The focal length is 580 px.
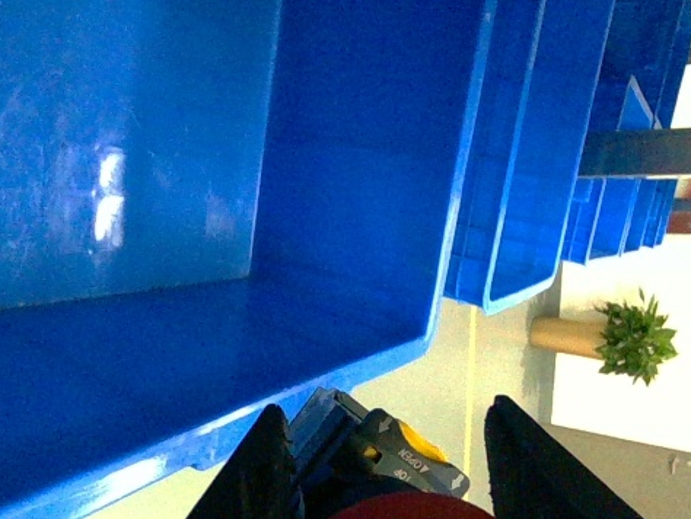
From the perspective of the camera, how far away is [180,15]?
0.39 metres

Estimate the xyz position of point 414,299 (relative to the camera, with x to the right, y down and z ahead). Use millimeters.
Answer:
(48, 28, 408)

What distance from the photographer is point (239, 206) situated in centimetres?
45.7

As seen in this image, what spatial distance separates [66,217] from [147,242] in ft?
0.20

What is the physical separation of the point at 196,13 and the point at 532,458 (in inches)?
15.72

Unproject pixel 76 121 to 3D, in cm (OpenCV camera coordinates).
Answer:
(-15.9, -8.1, 34.1)

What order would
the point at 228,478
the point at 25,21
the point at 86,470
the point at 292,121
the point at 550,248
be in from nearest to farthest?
the point at 228,478
the point at 86,470
the point at 25,21
the point at 292,121
the point at 550,248

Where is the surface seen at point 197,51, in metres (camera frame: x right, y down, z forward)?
(-0.103, -0.144, 0.406)

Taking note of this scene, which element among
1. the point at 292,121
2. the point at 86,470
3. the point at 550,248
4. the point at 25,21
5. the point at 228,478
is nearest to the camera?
the point at 228,478

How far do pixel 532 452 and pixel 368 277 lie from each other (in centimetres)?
35.1

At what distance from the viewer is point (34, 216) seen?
0.33 metres

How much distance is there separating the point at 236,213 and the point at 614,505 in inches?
16.11

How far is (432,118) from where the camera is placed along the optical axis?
1.294 feet

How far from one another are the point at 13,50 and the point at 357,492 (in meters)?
0.32

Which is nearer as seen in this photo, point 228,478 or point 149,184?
point 228,478

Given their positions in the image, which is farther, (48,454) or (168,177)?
(168,177)

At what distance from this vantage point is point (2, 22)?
299 millimetres

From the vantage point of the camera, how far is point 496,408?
0.305 feet

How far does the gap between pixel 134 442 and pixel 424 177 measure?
10.30 inches

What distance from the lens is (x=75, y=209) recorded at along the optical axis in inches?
13.71

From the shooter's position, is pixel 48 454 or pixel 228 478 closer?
pixel 228 478

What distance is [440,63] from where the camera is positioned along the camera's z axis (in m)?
0.39

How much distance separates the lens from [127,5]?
36.0 centimetres
